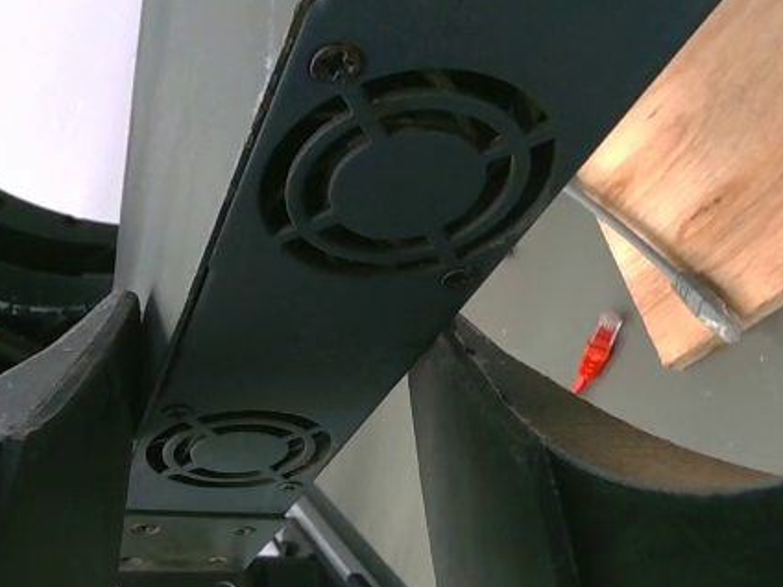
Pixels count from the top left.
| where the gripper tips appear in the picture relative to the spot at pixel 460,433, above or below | above |
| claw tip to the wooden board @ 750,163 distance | 31.2 cm |
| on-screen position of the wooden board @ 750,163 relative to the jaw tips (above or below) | above |
